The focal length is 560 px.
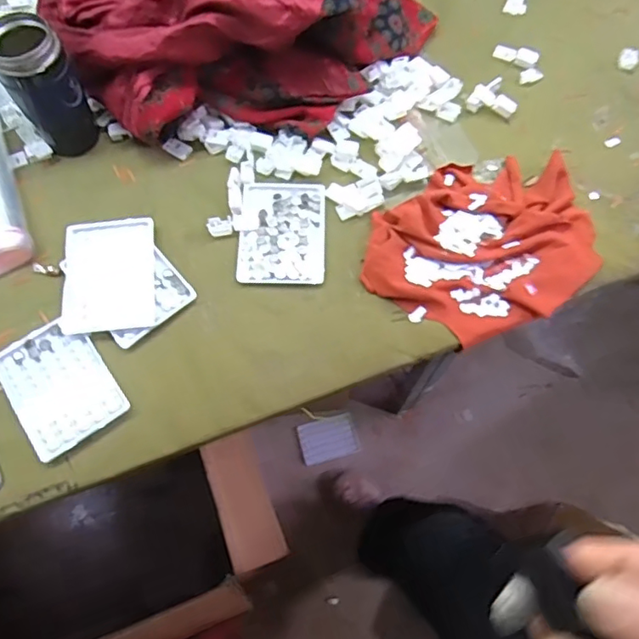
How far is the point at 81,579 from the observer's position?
0.99 meters

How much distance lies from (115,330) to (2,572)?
58.4 centimetres

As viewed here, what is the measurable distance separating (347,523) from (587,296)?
0.80 m

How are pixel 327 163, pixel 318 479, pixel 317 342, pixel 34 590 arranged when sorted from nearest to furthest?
1. pixel 317 342
2. pixel 327 163
3. pixel 34 590
4. pixel 318 479

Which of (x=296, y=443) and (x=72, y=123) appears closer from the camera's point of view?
(x=72, y=123)

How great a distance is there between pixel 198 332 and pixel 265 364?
8.0 cm

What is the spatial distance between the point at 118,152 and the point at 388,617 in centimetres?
102.0

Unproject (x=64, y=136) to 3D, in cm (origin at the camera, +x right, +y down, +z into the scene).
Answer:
(-30.0, -21.5, 65.8)

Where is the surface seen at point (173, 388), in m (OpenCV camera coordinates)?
(-0.149, 0.071, 0.573)

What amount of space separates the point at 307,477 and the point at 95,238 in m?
0.80

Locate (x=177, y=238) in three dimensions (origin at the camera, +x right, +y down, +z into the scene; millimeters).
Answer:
(-162, -92, 636)

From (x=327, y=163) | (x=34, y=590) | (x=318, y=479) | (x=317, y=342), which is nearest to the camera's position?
(x=317, y=342)

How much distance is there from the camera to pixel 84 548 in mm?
1019

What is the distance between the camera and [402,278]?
601mm

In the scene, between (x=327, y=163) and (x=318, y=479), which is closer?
(x=327, y=163)

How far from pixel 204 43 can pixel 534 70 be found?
1.428 feet

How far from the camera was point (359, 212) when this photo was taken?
64.7 centimetres

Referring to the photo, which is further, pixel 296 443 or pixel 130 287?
pixel 296 443

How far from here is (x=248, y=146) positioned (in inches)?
26.90

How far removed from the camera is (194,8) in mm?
583

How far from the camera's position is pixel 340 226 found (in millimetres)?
644

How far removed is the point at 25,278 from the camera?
24.12 inches

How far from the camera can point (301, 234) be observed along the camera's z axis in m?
0.64
